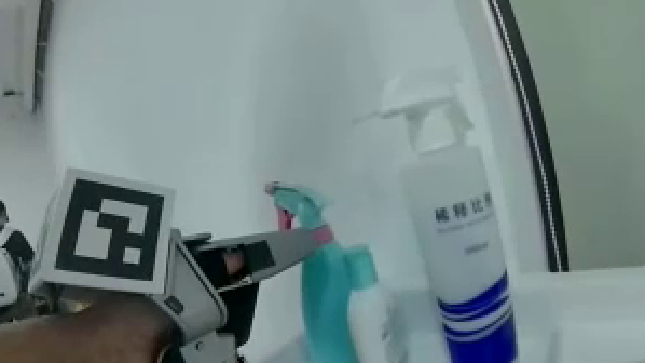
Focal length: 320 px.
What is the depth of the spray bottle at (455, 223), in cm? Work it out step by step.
Physical size ≈ 5.5 cm
Opposite edges: (417, 234), (494, 213)
Size in the image = sqrt((494 - 417)^2 + (234 - 213)^2) = 80 px
Distance from the camera = focal length * physical size / size in the image = 320 * 5.5 / 80 = 22.0 cm
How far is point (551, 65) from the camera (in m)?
0.364
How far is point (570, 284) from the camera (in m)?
0.241
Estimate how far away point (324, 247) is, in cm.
30.5
